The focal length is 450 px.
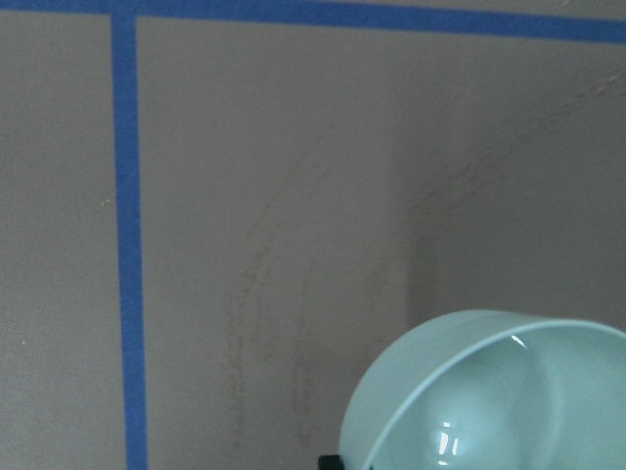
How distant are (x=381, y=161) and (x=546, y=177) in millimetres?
84

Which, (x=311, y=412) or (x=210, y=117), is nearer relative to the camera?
(x=210, y=117)

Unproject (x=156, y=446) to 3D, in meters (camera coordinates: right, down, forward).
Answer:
(-0.078, 0.104, 0.224)

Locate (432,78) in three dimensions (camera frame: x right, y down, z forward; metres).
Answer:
(0.055, -0.073, 0.209)

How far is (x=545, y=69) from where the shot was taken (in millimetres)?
214

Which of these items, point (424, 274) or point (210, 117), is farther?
point (424, 274)

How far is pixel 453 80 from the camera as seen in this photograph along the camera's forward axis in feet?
0.69

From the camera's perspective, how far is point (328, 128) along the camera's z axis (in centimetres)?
20.8

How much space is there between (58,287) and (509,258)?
0.708 ft

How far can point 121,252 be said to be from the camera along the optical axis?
0.21 meters

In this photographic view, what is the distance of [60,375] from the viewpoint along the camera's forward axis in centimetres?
21.2

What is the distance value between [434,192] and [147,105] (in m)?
0.14

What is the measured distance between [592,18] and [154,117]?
20.8cm

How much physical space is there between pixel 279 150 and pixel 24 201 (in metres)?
0.11

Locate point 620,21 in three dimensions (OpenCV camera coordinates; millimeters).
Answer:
(147, -103, 215)

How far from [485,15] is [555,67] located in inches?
1.66

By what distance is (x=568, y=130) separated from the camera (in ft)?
0.72

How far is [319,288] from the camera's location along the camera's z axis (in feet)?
0.72

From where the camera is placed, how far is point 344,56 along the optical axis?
20.3 cm

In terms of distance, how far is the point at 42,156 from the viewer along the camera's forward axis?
19.5 cm

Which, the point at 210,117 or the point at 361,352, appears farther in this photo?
the point at 361,352
